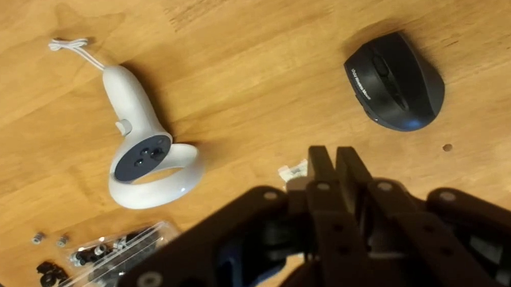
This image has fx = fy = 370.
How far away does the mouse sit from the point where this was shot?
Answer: Close to 31 cm.
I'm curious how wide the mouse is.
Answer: Something like 7 cm.
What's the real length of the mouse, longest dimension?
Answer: Around 9 cm, longest side.
